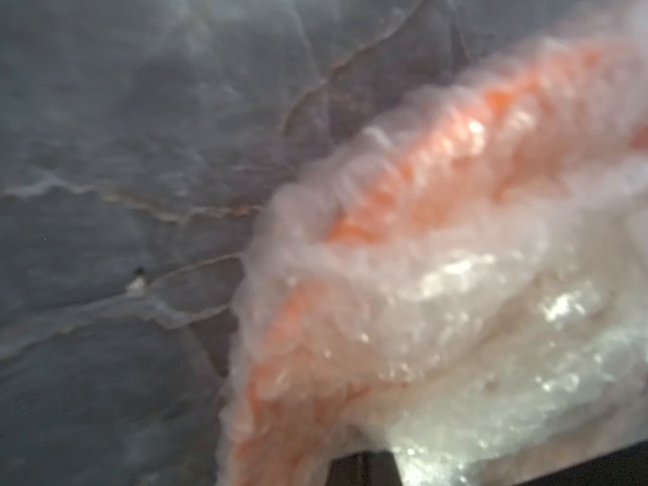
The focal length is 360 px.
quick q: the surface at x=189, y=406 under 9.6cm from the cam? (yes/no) yes
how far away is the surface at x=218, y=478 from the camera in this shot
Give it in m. The depth is 0.083m.
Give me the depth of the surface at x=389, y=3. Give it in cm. 6.7cm or so.
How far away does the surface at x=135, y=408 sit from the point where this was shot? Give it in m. The surface at x=135, y=408 sits about 0.069m away.
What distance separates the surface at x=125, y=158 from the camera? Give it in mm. 57mm or so.
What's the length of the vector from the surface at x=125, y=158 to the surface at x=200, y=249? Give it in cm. Just about 1.8cm.
